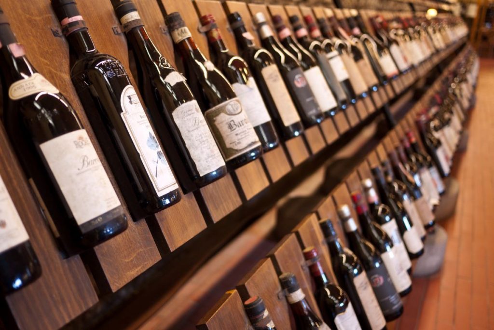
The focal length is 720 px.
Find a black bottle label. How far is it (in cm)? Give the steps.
Pixel: (303, 92)
Opposite edges: (292, 69), (314, 116)
Span in pixels = √((314 - 292)² + (116 - 69)²) = 52 px
True span ≈ 11.0 cm
Depth = focal length · true span / span in pixels = 720 · 11.0 / 52 = 152.3 cm
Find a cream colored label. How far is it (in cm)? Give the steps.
Pixel: (146, 142)
Opposite edges: (124, 88), (167, 192)
Span in pixels = √((167 - 124)² + (192 - 88)²) = 113 px
True span ≈ 17.3 cm
Depth = focal length · true span / span in pixels = 720 · 17.3 / 113 = 110.2 cm
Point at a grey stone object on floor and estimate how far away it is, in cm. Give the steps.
Pixel: (432, 253)
Opposite edges: (420, 276), (443, 228)
Span in pixels = √((443 - 420)² + (276 - 228)²) = 53 px
True span ≈ 17.1 cm
Depth = focal length · true span / span in pixels = 720 · 17.1 / 53 = 232.3 cm
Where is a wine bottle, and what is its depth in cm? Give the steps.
Pixel: (215, 99)
Opposite edges: (171, 13), (248, 161)
Span in pixels = √((248 - 171)² + (161 - 13)²) = 167 px
True span ≈ 30.3 cm
Depth = focal length · true span / span in pixels = 720 · 30.3 / 167 = 130.6 cm
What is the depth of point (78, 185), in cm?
99.5
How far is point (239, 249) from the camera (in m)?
1.68
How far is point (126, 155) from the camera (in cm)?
109.1
